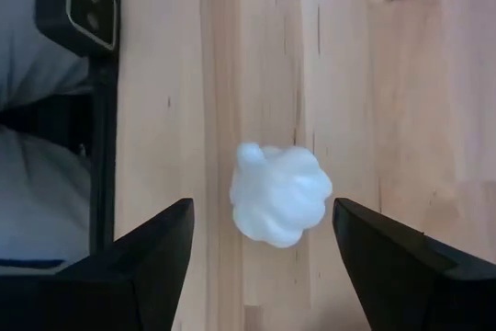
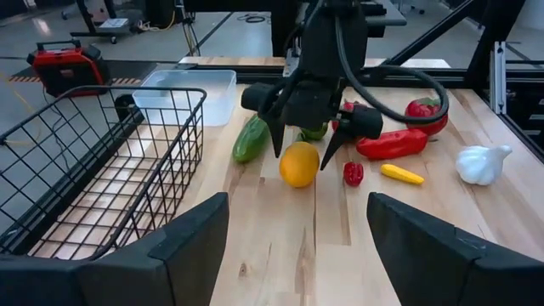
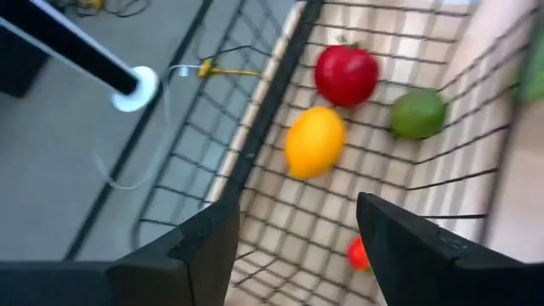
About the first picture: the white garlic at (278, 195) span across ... 5.3 cm
